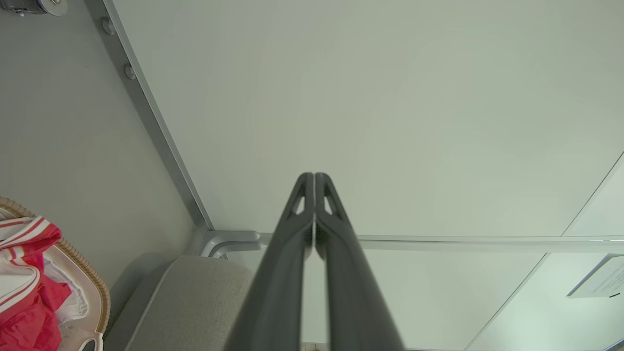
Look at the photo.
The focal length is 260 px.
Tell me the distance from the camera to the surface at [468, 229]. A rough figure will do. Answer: 82 centimeters
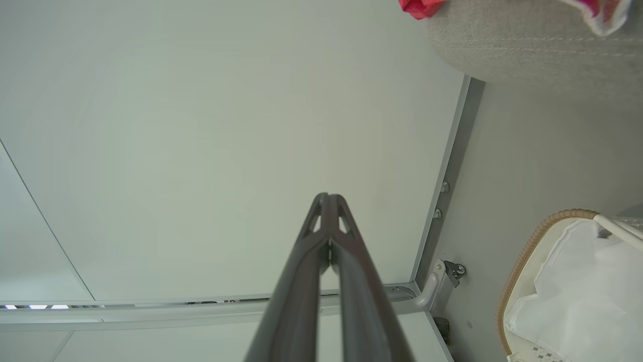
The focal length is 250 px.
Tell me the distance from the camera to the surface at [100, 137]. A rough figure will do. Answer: 59 centimeters
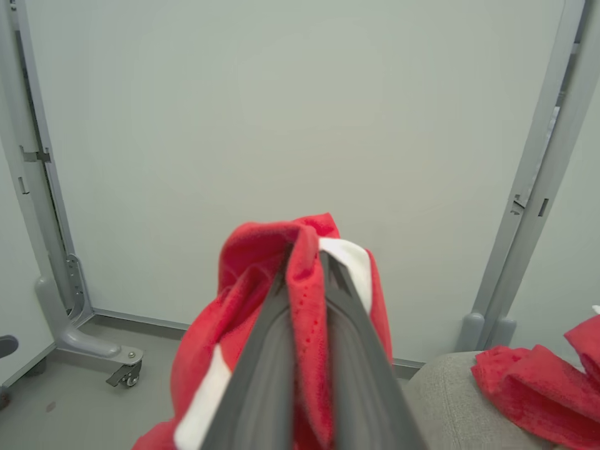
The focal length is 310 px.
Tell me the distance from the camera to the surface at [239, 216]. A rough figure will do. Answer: 66 centimeters
